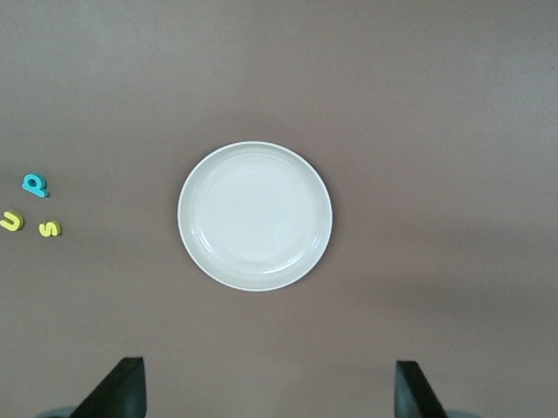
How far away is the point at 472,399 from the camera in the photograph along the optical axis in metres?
0.612

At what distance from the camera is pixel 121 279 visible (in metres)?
0.612

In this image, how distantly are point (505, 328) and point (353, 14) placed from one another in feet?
1.551

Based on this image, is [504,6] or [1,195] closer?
[504,6]

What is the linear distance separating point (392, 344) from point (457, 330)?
0.094 meters

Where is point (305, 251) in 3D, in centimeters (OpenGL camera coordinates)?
(3.6, -5.7, -57.2)

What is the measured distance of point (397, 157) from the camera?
0.545 meters

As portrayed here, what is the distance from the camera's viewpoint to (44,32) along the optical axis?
1.784 ft

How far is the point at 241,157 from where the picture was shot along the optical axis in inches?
21.75

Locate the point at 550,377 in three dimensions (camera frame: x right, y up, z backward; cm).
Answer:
(39.9, -24.8, -59.5)

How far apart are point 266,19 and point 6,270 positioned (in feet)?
1.643

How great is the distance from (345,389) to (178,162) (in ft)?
1.335

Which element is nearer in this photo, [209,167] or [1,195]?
[209,167]

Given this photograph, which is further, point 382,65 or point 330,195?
point 330,195

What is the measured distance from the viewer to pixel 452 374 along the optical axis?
605 mm

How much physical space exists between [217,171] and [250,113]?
85mm

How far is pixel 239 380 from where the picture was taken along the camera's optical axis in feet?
2.079

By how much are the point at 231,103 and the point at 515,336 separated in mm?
509

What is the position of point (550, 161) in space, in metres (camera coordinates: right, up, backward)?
(0.352, 0.062, -0.530)

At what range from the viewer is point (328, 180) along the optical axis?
22.00 inches

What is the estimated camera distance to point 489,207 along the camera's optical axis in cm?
54.9
